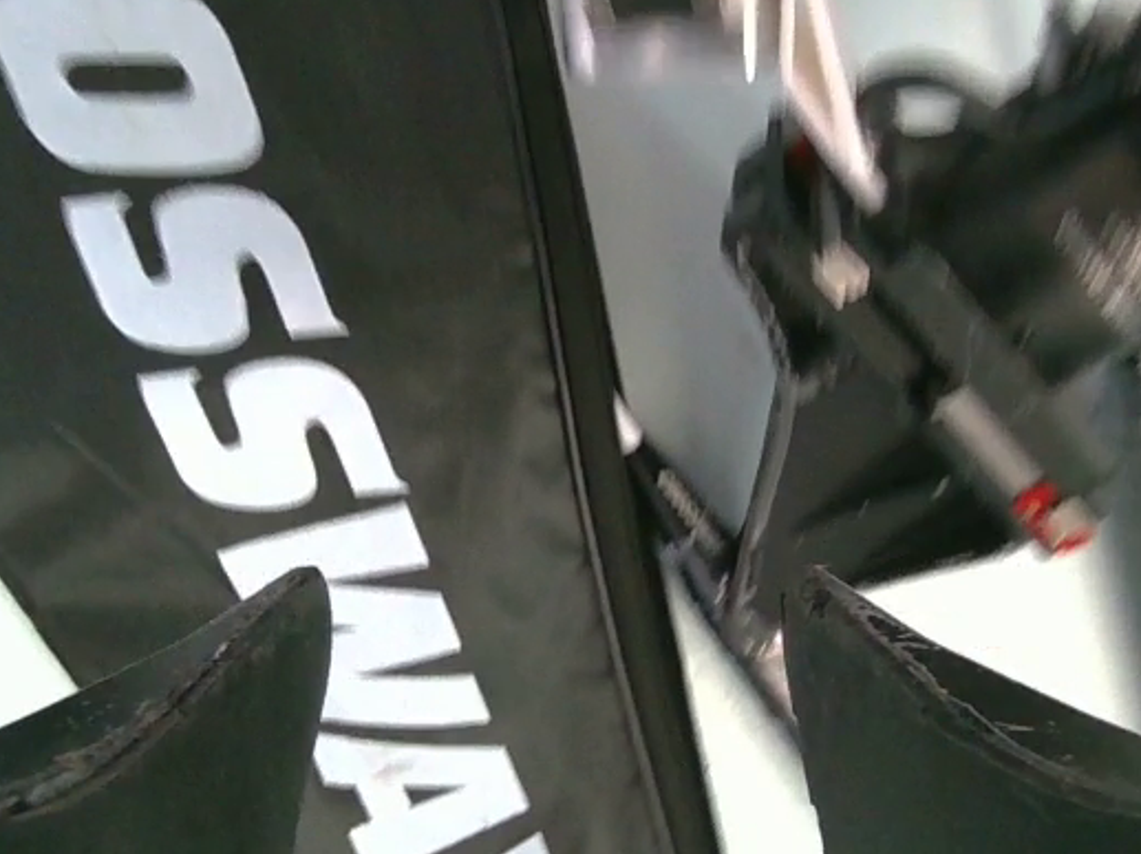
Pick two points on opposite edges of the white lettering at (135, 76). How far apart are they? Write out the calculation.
Physical size ≈ 5.3 cm
Opposite edges: (5, 76), (241, 76)
Size in pixels = 241 - 5 = 236 px
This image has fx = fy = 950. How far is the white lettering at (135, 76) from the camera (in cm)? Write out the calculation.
Distance = focal length · physical size / size in pixels = 950 · 5.3 / 236 = 21.3 cm
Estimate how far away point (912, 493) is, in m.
0.226
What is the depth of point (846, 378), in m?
0.210
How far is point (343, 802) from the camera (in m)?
0.257
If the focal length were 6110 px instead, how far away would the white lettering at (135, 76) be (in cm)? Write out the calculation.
Distance = focal length · physical size / size in pixels = 6110 · 5.3 / 236 = 137.2 cm
